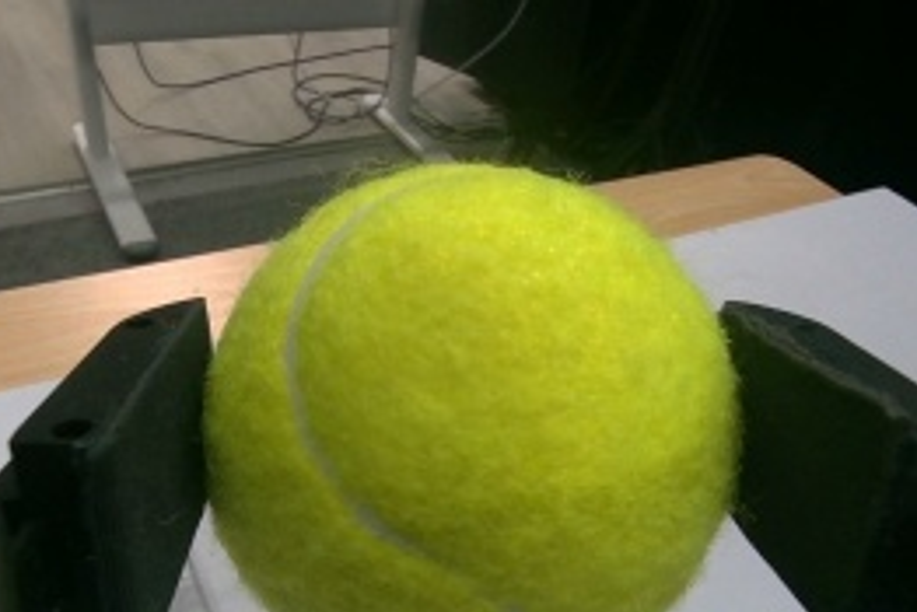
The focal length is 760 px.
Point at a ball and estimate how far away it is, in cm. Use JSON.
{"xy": [467, 421], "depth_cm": 8.4}
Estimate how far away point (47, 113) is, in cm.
190.6
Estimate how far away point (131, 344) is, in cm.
9.6
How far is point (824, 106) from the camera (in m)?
1.350
